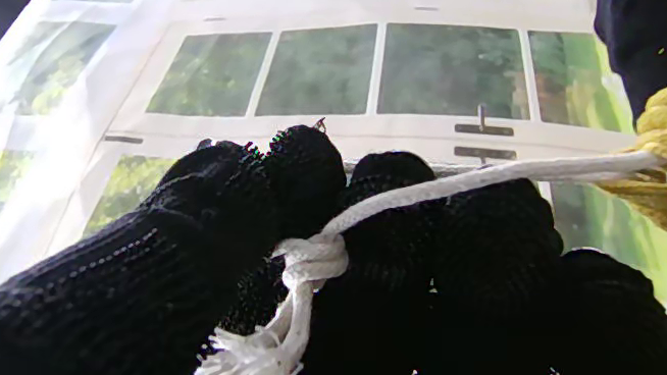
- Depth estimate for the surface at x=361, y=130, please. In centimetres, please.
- approximately 67.7 centimetres
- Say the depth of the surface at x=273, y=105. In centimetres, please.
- approximately 71.8 centimetres
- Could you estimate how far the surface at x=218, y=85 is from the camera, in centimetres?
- approximately 75.2 centimetres
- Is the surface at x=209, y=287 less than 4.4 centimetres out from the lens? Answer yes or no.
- no
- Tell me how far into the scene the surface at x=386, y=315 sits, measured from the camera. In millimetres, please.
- approximately 104 millimetres
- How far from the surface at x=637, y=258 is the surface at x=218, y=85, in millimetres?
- approximately 533 millimetres
